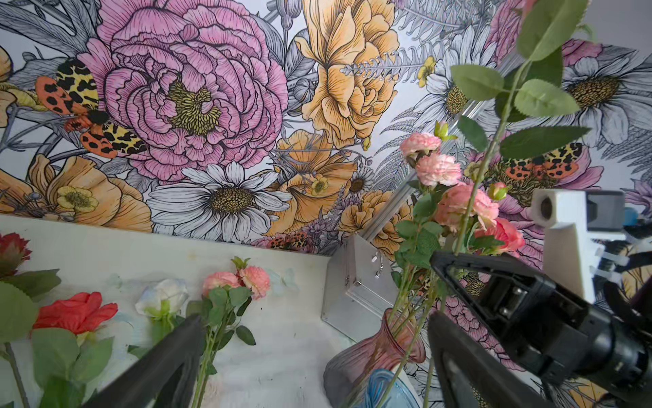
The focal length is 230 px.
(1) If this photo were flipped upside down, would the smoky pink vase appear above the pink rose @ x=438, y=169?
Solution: Yes
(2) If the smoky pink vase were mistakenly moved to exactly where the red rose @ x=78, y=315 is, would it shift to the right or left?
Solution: Left
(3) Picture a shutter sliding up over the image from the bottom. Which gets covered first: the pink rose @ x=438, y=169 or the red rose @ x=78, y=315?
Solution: The red rose
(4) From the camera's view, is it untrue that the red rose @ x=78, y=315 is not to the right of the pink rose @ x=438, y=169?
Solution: No
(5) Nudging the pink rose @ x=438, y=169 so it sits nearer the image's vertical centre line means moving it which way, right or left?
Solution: Left
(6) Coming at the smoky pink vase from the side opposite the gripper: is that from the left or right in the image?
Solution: Right
